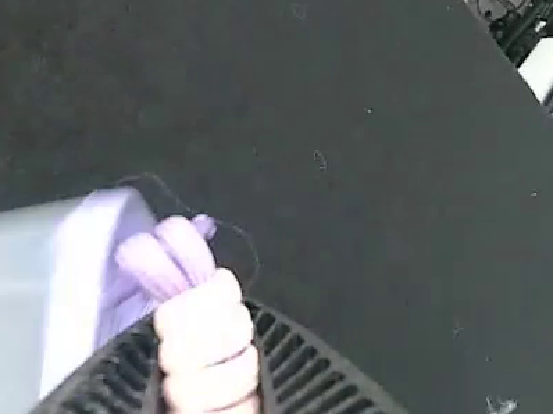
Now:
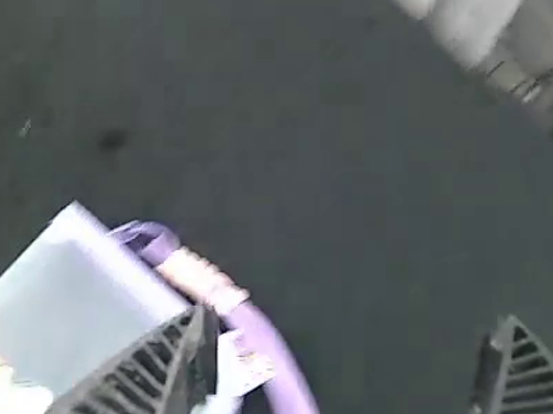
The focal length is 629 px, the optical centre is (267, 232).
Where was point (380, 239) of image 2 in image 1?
[302, 128]
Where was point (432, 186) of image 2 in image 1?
[364, 82]
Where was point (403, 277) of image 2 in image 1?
[320, 169]
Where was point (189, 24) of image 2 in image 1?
out of view
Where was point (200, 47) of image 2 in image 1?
out of view
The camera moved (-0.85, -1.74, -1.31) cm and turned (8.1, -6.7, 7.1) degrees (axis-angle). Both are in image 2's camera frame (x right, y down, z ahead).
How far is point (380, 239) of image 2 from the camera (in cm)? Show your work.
Match in image 1: (302, 128)
Lens distortion: small
With the camera's turn undone = (302, 128) rotated by (-8.1, 6.7, -7.1) degrees = (368, 209)
Parallax in y = 209 - 239 = -30 px
Pixels from centre = 209 - 232 = -23 px
Depth = (focal length · move down - pixels from centre · move ahead) / parallax = (629 · (-1.74) - (-23) · (-1.31)) / (-30) = (-1094.46 - 30.13) / (-30) = -1124.59 / (-30) = 37.5 cm
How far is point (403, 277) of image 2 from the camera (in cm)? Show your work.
Match in image 1: (320, 169)
Lens distortion: small
With the camera's turn undone = (320, 169) rotated by (-8.1, 6.7, -7.1) degrees = (392, 247)
Parallax in y = 247 - 277 = -30 px
Pixels from centre = 247 - 232 = 15 px
Depth = (focal length · move down - pixels from centre · move ahead) / parallax = (629 · (-1.74) - 15 · (-1.31)) / (-30) = (-1094.46 - (-19.65)) / (-30) = -1074.81 / (-30) = 35.8 cm
